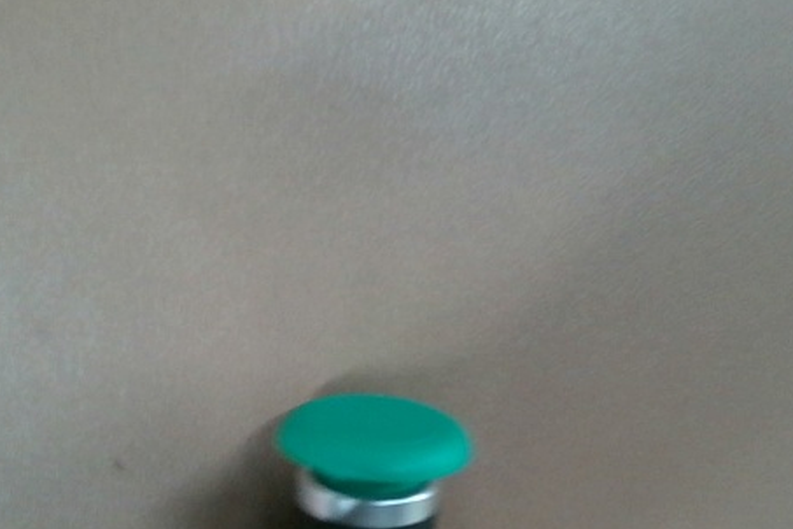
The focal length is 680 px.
(1) How much length does the green-capped button have?
[A] 38 millimetres [B] 78 millimetres
Solution: A
